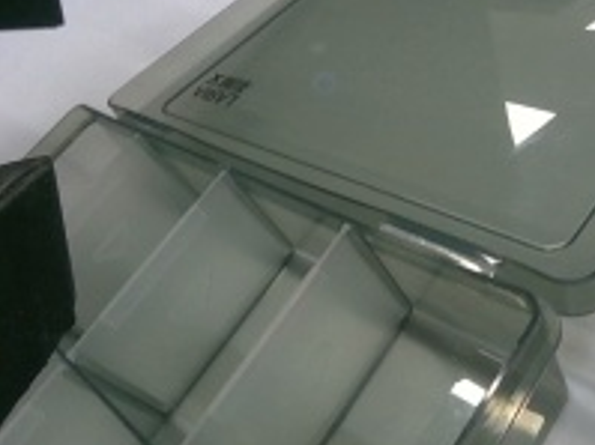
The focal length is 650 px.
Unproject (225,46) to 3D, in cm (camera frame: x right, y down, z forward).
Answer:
(-3.0, -7.5, 27.4)

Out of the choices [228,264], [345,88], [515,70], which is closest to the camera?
[228,264]

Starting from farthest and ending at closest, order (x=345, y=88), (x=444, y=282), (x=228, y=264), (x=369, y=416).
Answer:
1. (x=345, y=88)
2. (x=228, y=264)
3. (x=369, y=416)
4. (x=444, y=282)

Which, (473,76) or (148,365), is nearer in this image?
(148,365)

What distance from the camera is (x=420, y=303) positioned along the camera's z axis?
170mm

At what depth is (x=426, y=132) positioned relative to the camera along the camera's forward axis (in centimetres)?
21.0

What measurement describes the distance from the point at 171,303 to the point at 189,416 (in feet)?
0.117

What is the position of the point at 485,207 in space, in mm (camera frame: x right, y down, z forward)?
(52, -4, 177)

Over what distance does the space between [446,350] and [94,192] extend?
0.393ft

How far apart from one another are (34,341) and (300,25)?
0.223 meters

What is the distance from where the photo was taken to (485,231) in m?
0.170

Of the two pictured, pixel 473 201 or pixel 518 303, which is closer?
pixel 518 303

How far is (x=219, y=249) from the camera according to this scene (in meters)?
0.187

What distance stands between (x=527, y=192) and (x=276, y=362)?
0.279 feet

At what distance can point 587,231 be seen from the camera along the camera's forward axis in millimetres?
156

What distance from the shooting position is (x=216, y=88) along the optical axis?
0.254 m

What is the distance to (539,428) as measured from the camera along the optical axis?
0.138 m

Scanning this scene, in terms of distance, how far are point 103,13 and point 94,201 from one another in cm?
23.0

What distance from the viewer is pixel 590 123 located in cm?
18.2

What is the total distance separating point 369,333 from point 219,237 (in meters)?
0.051

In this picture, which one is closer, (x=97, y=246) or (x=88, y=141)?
(x=97, y=246)

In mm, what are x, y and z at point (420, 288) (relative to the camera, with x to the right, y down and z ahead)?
(31, 16, 160)

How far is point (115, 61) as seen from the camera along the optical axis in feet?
1.160
